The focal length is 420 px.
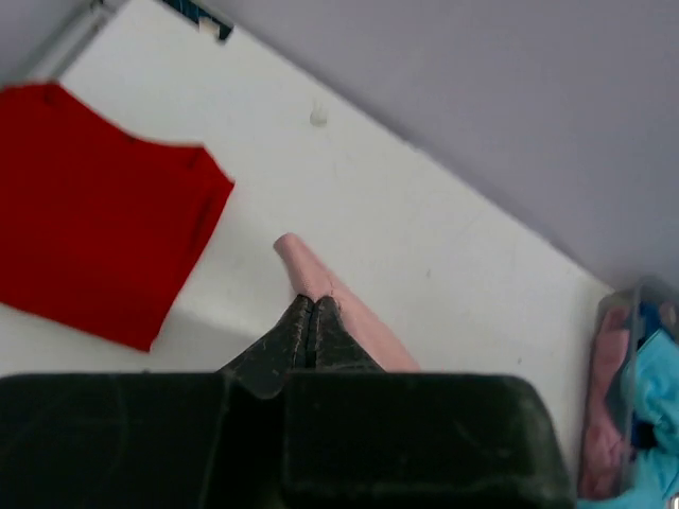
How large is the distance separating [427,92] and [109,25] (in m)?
0.394

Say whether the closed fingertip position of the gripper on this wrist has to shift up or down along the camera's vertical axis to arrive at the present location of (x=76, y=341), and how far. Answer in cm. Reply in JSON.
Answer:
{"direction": "down", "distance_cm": 6.5}

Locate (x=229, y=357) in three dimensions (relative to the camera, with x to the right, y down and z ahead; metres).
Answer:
(-0.113, 0.110, 0.461)

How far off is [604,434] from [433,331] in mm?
320

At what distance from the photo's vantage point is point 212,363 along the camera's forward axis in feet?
1.485

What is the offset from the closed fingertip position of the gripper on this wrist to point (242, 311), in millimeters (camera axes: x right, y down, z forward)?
(-97, 44, 329)

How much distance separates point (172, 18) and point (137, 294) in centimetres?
35.2

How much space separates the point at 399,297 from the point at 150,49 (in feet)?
1.451

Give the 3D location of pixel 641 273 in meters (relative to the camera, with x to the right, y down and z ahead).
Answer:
(0.529, 0.025, 0.703)

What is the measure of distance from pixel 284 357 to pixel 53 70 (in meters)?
0.527

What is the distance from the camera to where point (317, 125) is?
57.4cm

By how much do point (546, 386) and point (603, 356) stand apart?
11.4 centimetres

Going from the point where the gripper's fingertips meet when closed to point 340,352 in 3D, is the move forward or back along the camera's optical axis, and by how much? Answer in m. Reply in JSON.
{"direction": "back", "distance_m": 0.057}

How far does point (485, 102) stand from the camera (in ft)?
1.714

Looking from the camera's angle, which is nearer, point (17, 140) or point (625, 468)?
point (17, 140)

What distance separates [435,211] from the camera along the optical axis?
62.8 cm

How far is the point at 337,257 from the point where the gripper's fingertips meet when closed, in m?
0.395

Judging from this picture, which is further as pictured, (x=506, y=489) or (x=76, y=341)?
(x=76, y=341)

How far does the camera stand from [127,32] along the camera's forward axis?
49.0 centimetres

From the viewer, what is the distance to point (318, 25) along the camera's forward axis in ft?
1.673

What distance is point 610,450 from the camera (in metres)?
0.610

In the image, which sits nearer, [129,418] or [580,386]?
[129,418]

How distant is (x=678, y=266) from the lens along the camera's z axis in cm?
65.8

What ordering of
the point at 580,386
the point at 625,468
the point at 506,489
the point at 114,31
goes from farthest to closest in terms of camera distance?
the point at 580,386 > the point at 625,468 > the point at 114,31 > the point at 506,489

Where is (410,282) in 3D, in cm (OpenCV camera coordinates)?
(11.0, 3.4, 58.2)

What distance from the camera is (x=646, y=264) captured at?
68.0cm

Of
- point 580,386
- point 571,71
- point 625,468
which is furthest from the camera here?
point 580,386
